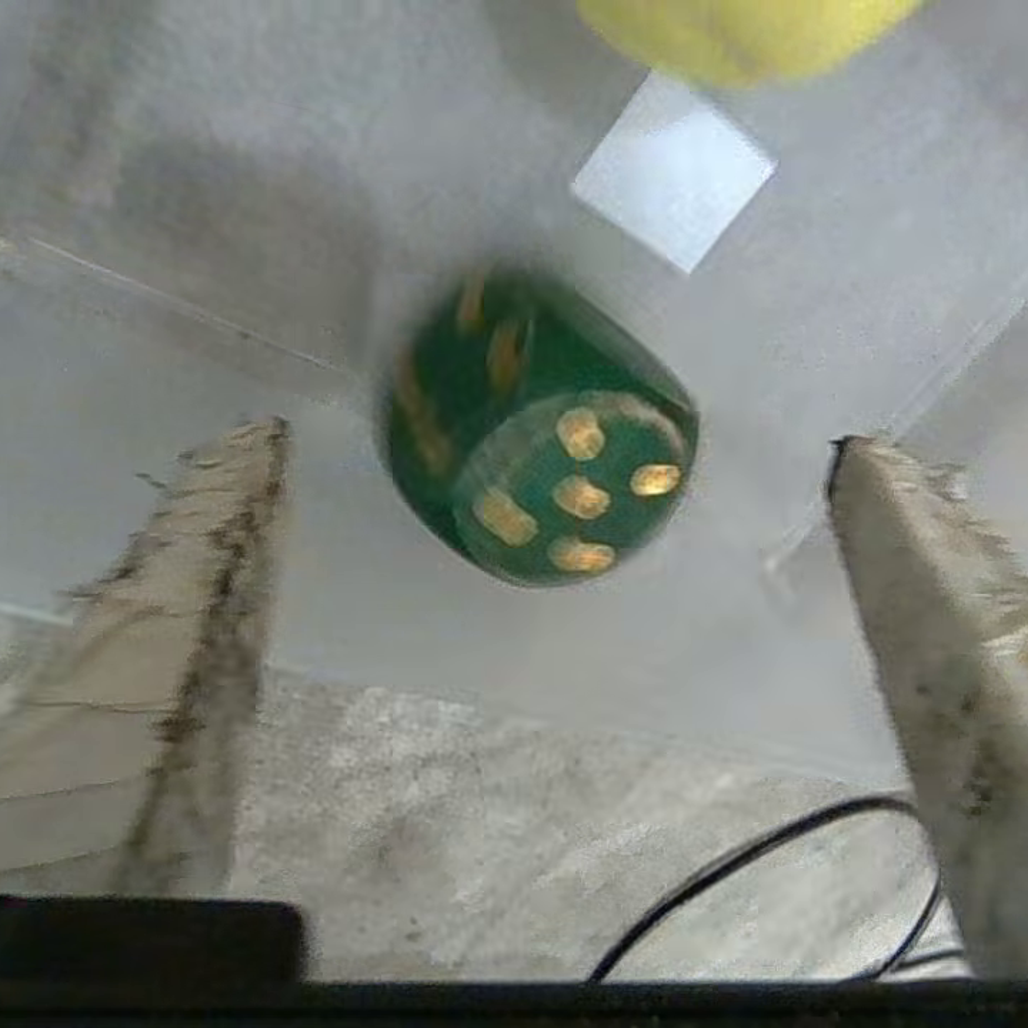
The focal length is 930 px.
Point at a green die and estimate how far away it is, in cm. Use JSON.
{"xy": [537, 411], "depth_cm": 17.3}
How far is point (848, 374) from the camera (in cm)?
26.4
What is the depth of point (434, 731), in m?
0.298
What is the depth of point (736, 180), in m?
0.213
